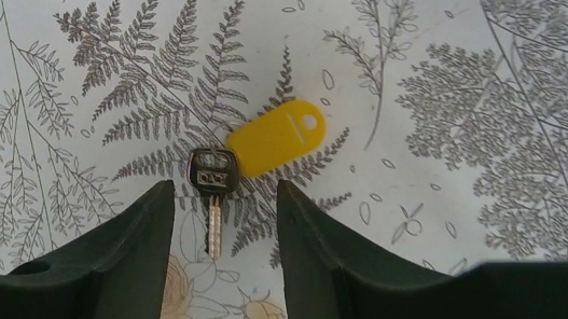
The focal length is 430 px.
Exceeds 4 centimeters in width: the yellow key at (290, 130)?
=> no
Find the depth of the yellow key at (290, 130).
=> 17.2 centimeters
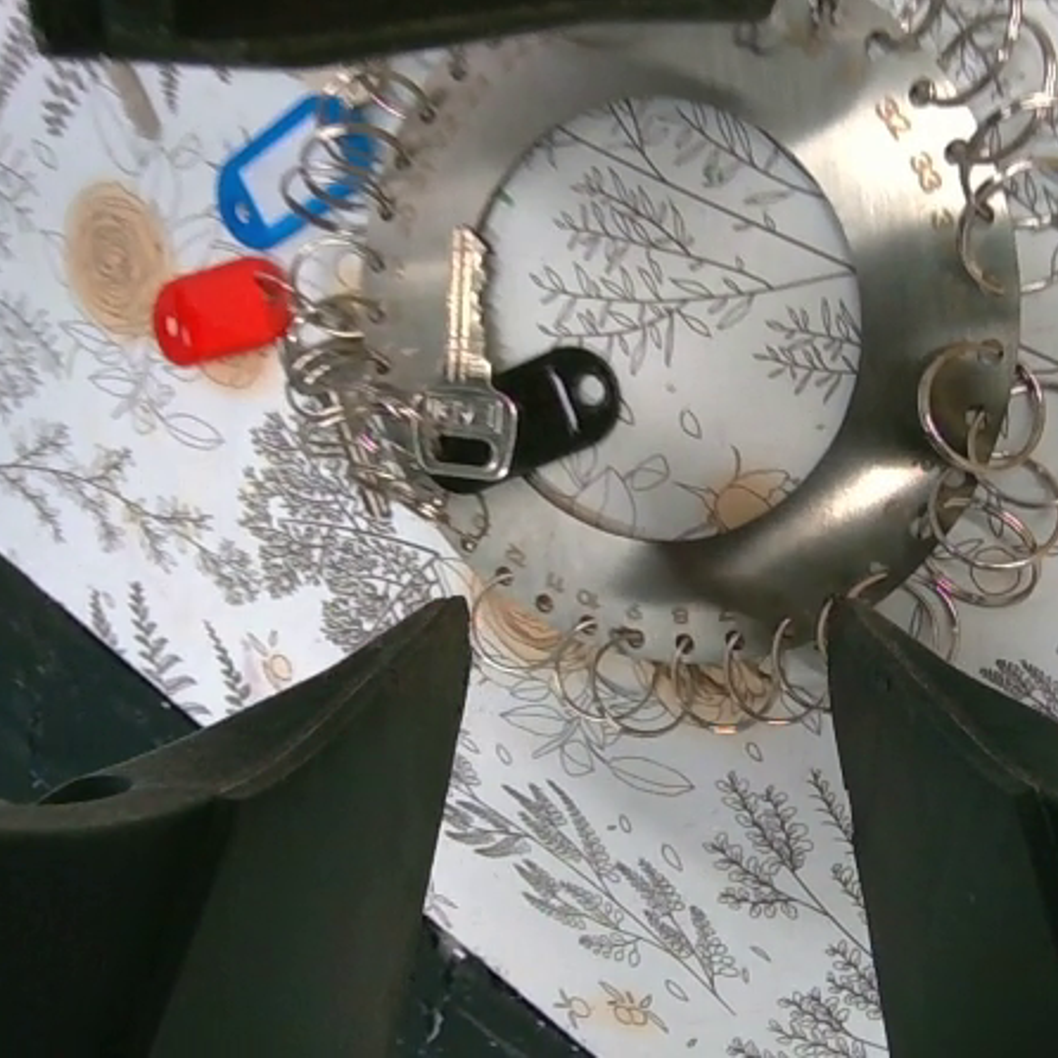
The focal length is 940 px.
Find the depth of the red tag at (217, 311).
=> 22.5 centimeters
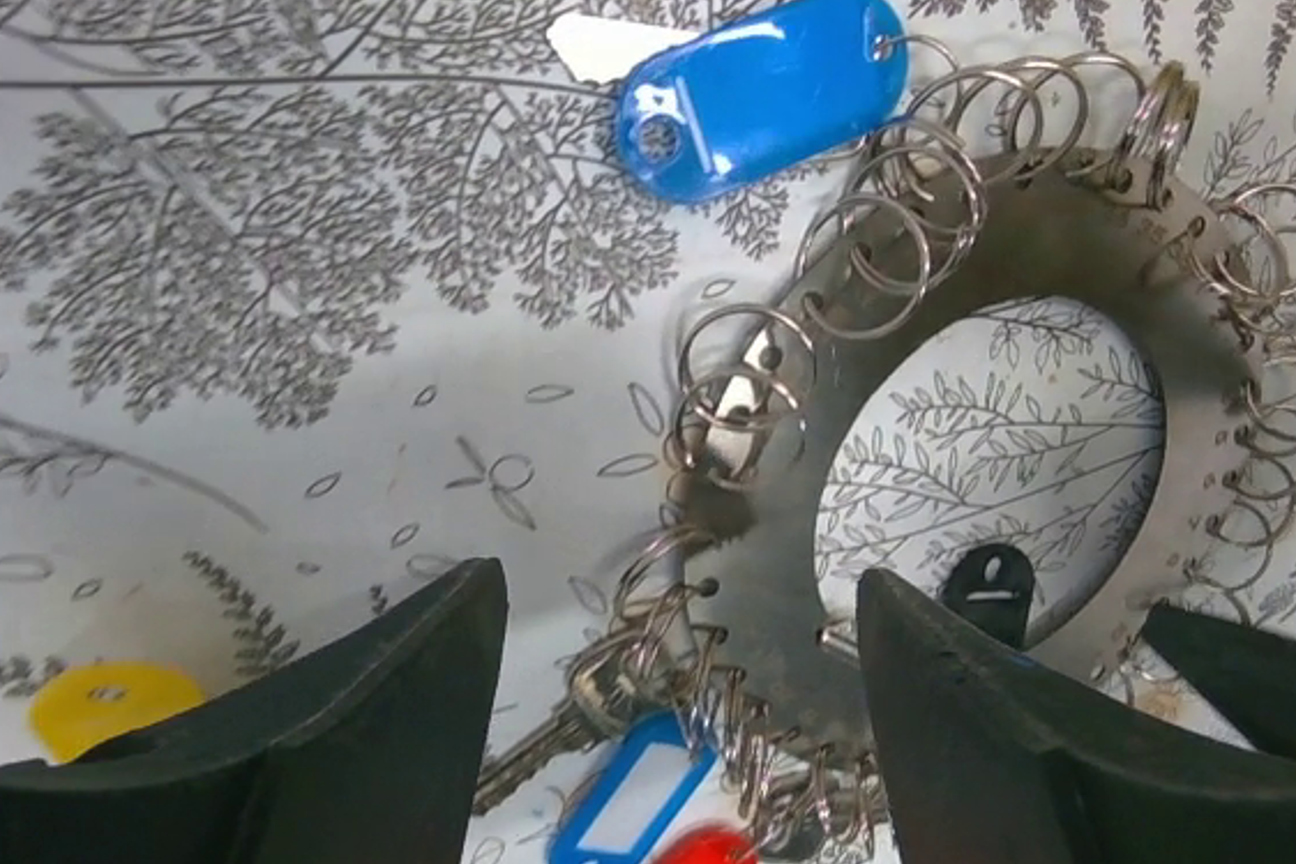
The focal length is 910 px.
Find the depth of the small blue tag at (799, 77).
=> 13.5 centimeters
